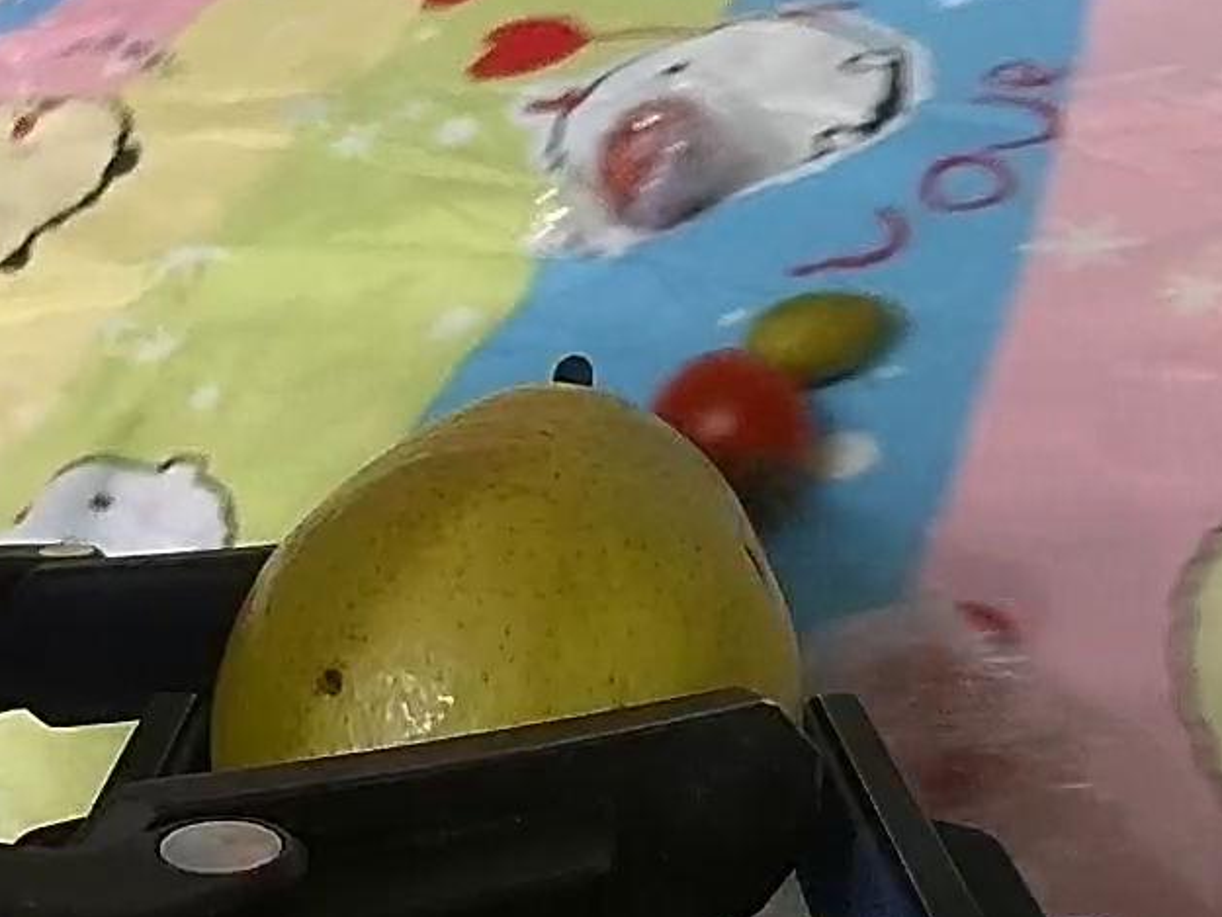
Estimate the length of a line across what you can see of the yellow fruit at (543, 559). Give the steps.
Actual size ≈ 4.7 cm
Edges: (253, 591), (753, 536)
Apparent size = √((753 - 253)² + (591 - 536)²) = 503 px
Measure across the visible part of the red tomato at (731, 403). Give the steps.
Actual size ≈ 3.0 cm
Edges: (686, 362), (803, 468)
Apparent size = √((803 - 686)² + (468 - 362)²) = 158 px
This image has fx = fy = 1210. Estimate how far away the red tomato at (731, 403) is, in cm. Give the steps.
Depth = focal length × actual size / apparent size = 1210 × 3.0 / 158 = 23.0 cm
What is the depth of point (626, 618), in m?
0.096
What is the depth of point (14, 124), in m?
0.489
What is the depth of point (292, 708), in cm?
9.7
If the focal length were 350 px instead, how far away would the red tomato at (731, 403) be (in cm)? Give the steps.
Depth = focal length × actual size / apparent size = 350 × 3.0 / 158 = 6.6 cm
